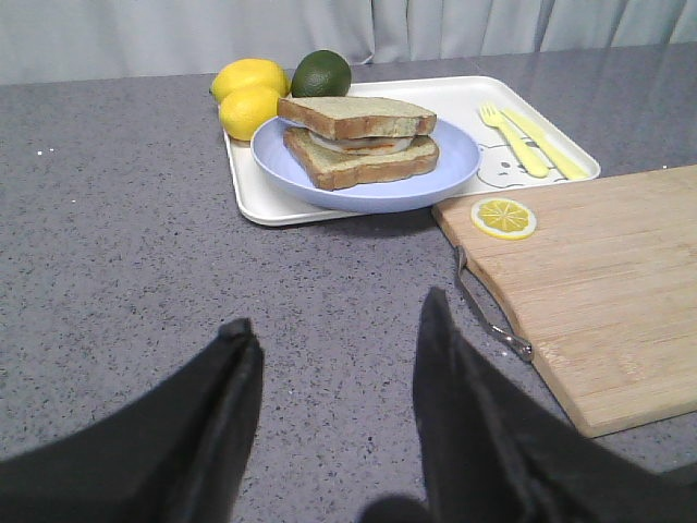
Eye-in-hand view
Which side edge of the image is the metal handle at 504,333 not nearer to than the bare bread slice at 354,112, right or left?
left
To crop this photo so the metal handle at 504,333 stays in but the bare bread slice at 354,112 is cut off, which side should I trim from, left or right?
left
